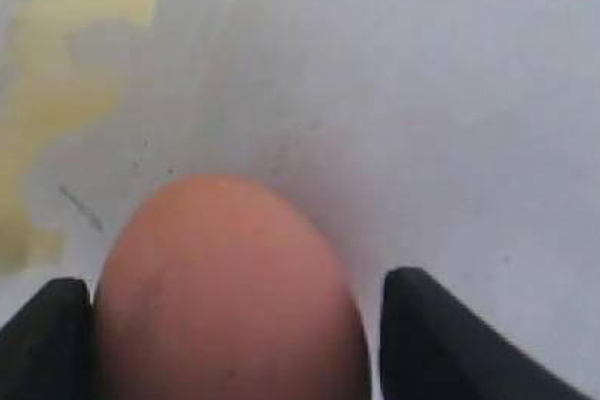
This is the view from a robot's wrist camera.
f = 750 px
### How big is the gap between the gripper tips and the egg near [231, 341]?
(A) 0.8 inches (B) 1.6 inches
(A)

